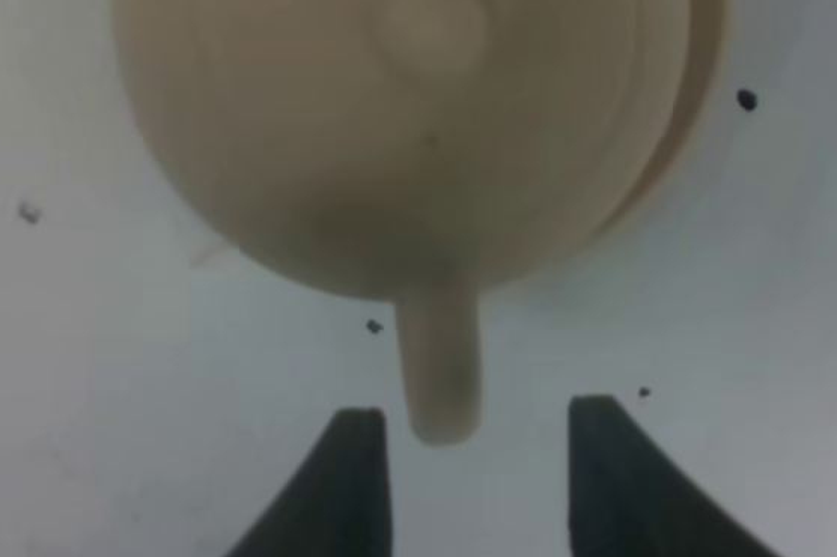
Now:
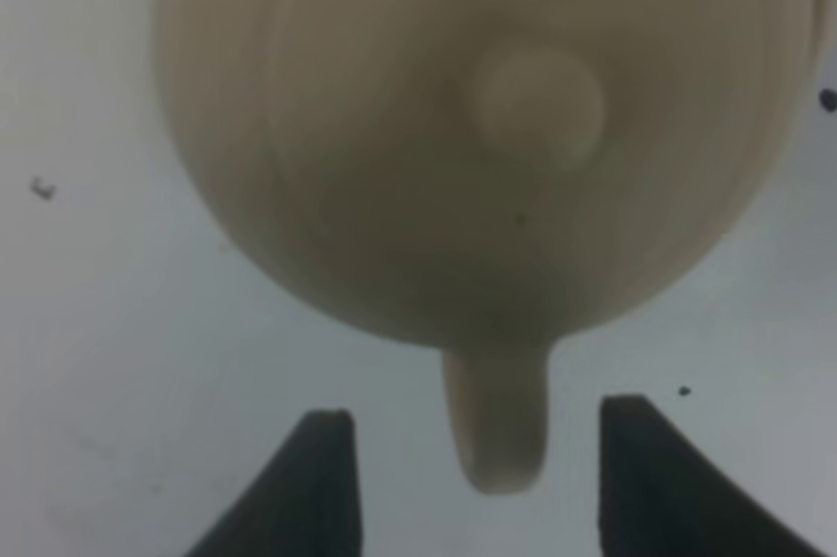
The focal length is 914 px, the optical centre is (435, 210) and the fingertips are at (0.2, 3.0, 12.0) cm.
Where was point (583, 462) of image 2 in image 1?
[557, 470]
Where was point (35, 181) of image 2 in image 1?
[22, 205]
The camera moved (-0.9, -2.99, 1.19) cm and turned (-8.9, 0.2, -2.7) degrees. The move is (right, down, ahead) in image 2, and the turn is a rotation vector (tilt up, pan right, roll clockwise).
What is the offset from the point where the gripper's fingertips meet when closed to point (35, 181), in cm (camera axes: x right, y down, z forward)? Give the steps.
Match in image 1: (22, 205)
Lens distortion: small
Without the rotation = (22, 205) rotated by (8.9, -0.2, 2.7) degrees = (16, 42)
Shift in y = 42 - 181 = -139 px
Pixels from centre = 42 - 210 = -168 px
Depth = (focal length * move down - pixels from centre * move ahead) / shift = (914 * (-2.99) - (-168) * 1.19) / (-139) = (-2732.86 - (-199.92)) / (-139) = -2532.94 / (-139) = 18.2 cm
Right of the camera = (x - centre x) * depth / focal length = (35 - 435) * 18.2 / 914 = -8.0 cm
Down from the camera = (y - centre y) * depth / focal length = (181 - 210) * 18.2 / 914 = -0.6 cm
Offset = (right, down, depth) - fingertips = (-8.0, -0.6, 18.2) - (0.2, 3.0, 12.0) = (-8.2, -3.6, 6.2) cm
Is that point where the fingertips would close? no
